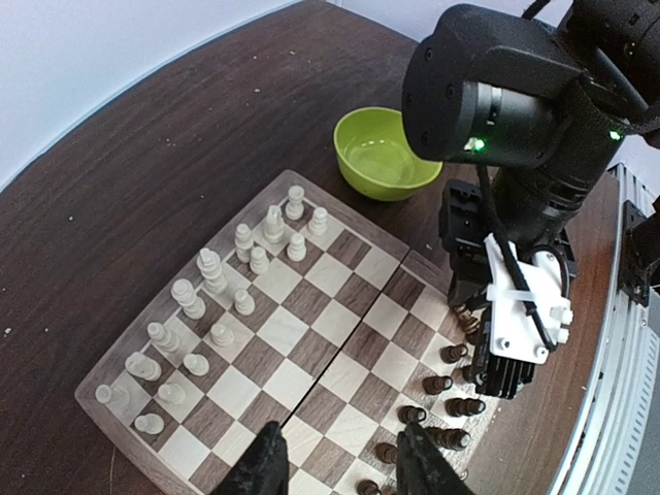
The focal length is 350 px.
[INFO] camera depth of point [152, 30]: 15.1 inches.
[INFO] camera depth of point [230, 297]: 10.5 inches.
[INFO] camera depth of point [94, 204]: 12.1 inches.
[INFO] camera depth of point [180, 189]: 13.1 inches.
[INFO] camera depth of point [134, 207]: 12.4 inches.
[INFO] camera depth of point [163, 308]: 10.0 inches.
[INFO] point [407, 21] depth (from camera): 23.0 inches.
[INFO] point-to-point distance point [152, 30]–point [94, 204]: 11.3 inches.
